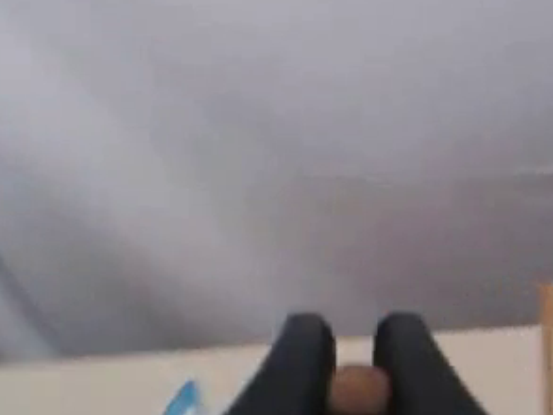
[INFO] depth reading for pixel 89,393: 28in.
[INFO] depth reading for pixel 351,132: 34in.
[INFO] depth reading for pixel 425,274: 37in.
[INFO] depth reading for pixel 204,136: 35in.
[INFO] depth reading for pixel 440,182: 34in.
[INFO] depth reading for pixel 65,149: 37in.
